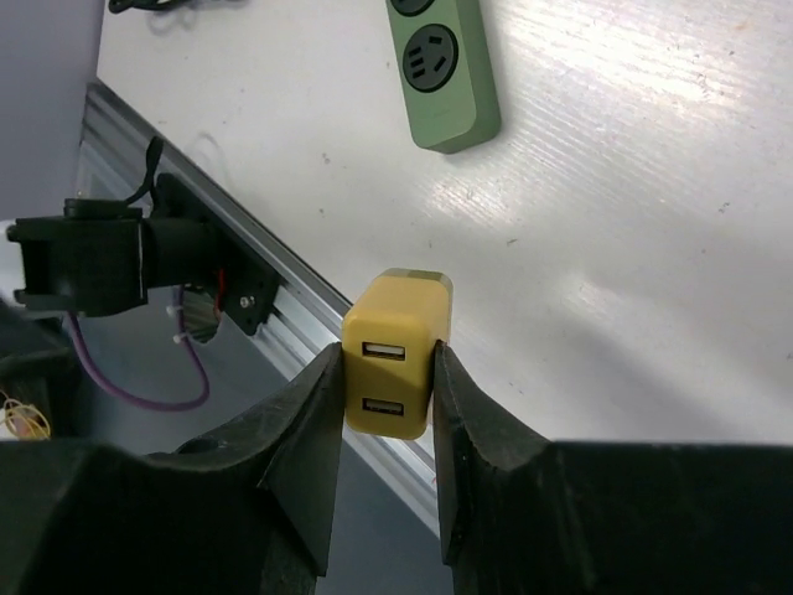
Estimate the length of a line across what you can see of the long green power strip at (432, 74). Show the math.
Physical size ≈ 5.2 cm
Edges: (402, 80), (490, 63)
Apparent size = sqrt((490 - 402)^2 + (80 - 63)^2) = 90 px
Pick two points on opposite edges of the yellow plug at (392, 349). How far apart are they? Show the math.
Physical size ≈ 5.4 cm
Edges: (381, 434), (404, 269)
Apparent size = sqrt((404 - 381)^2 + (434 - 269)^2) = 167 px
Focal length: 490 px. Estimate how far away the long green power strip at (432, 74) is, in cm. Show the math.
Distance = focal length * physical size / apparent size = 490 * 5.2 / 90 = 28.3 cm
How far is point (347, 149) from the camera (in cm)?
35.9
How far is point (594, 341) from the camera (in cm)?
27.2
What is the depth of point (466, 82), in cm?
26.6
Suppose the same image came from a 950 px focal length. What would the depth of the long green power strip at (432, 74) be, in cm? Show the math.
Distance = focal length * physical size / apparent size = 950 * 5.2 / 90 = 54.9 cm
